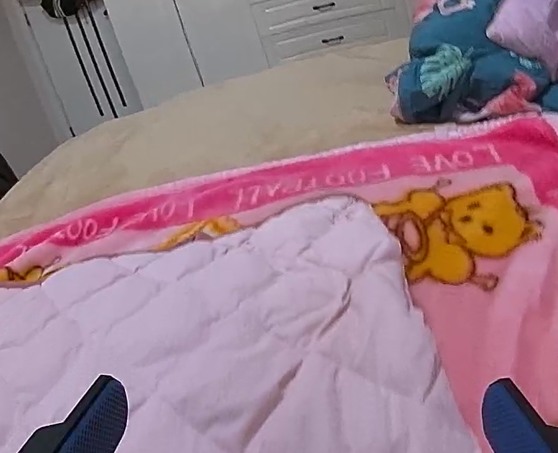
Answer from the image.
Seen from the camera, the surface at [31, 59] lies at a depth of 2.915 m.
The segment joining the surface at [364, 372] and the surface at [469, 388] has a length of 0.109 m.
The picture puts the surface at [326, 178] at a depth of 0.620 m.
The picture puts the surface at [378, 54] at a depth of 1.348 m.
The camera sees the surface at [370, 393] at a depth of 0.215 m.
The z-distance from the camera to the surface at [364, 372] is 0.227 m.
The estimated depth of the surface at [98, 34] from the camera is 2.873 m.
